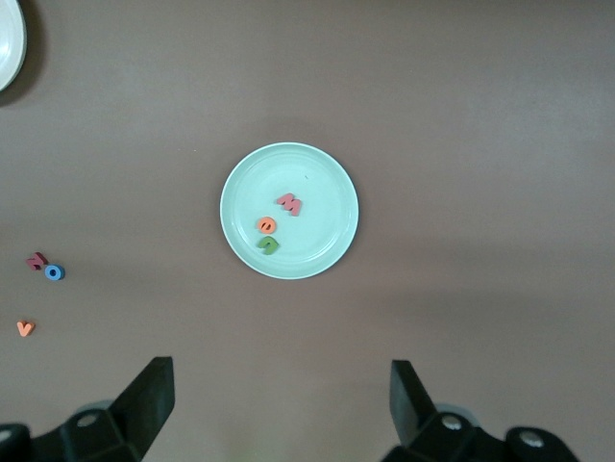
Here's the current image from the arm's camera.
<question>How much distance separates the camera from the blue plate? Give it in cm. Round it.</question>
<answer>56</answer>
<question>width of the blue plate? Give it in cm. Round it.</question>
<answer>20</answer>
